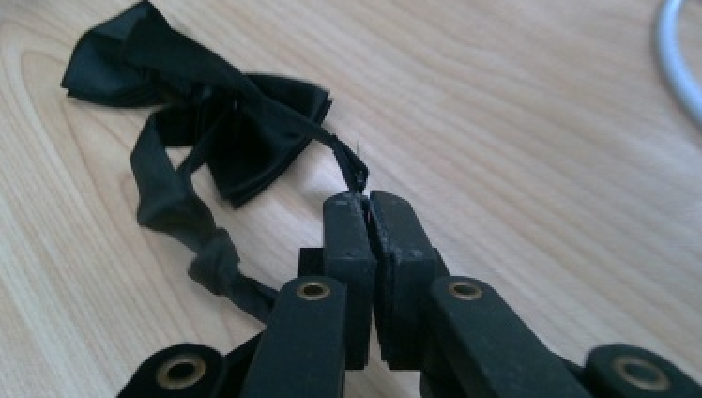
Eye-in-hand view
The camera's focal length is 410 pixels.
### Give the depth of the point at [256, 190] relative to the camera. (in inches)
5.1

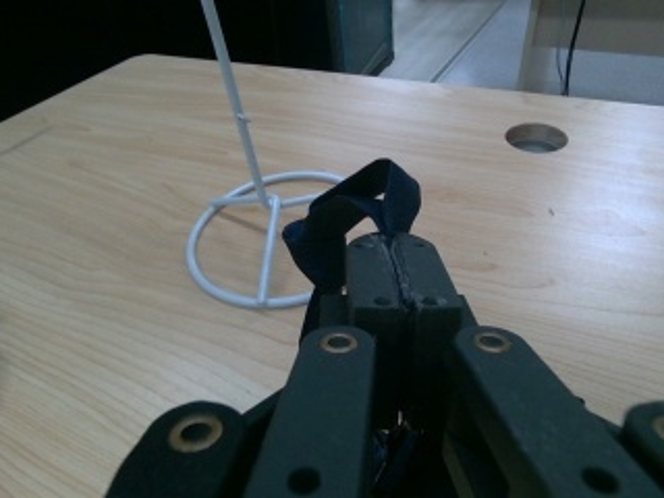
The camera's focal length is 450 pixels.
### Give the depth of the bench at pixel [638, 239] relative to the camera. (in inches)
10.6

